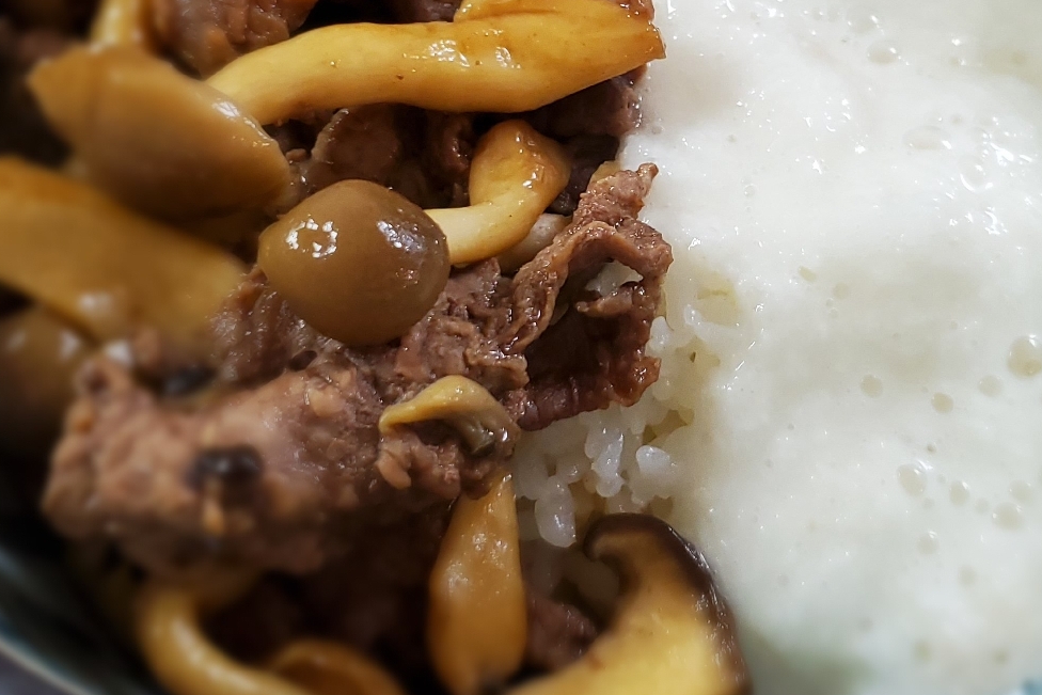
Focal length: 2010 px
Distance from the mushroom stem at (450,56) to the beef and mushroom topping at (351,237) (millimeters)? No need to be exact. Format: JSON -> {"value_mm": 25}
